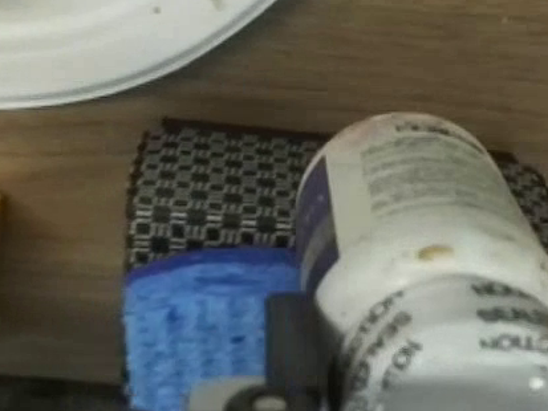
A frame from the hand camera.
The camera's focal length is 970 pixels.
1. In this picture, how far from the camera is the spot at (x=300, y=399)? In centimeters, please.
12.6cm.
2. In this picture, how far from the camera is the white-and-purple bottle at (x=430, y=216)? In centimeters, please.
16.0cm.
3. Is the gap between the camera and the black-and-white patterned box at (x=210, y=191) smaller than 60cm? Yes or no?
Yes.
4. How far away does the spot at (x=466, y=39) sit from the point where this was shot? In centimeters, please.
28.1cm.
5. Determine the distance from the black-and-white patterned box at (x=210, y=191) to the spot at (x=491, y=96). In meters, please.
0.095m.
